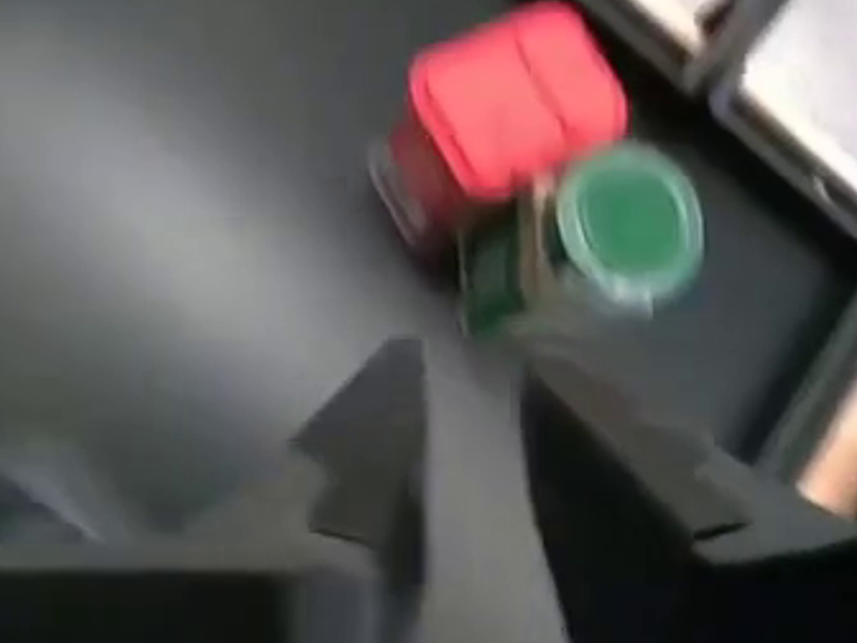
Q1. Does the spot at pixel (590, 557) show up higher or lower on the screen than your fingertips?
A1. lower

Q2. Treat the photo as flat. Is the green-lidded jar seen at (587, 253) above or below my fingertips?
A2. above

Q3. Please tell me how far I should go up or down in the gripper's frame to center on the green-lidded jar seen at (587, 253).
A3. down 32 mm

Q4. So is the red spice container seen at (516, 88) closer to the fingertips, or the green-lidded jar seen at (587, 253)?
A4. the green-lidded jar

